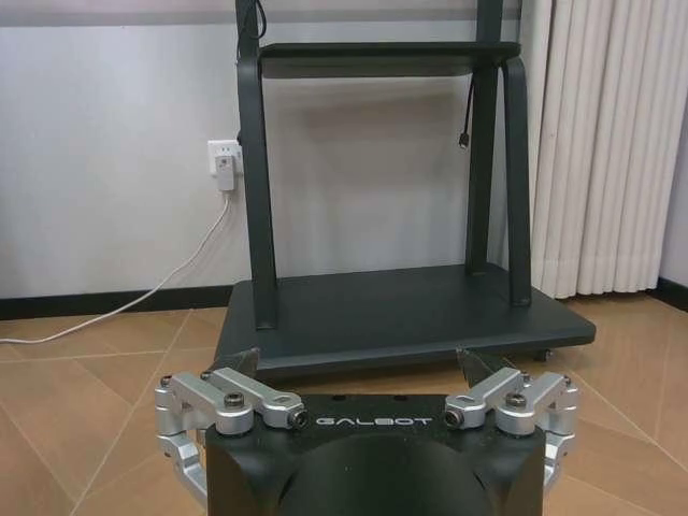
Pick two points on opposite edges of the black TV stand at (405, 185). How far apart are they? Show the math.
True span ≈ 54.9 cm
Edge pixels: (405, 43), (405, 362)
Span in pixels = 362 − 43 = 319 px
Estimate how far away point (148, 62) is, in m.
0.956
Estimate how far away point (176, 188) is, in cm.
104.2
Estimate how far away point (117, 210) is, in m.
1.045
